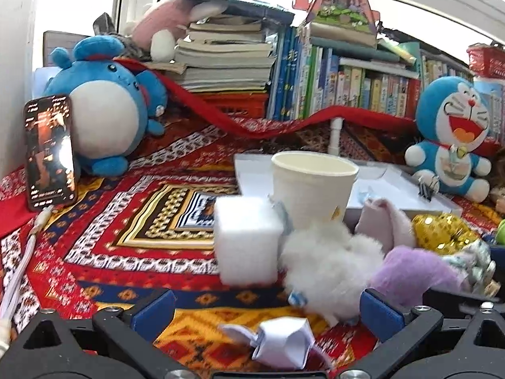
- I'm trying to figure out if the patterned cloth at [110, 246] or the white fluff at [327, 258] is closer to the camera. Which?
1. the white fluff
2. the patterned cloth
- 1.
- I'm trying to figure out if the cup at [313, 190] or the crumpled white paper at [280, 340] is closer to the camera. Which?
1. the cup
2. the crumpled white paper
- 2.
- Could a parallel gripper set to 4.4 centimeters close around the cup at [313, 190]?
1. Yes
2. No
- 2.
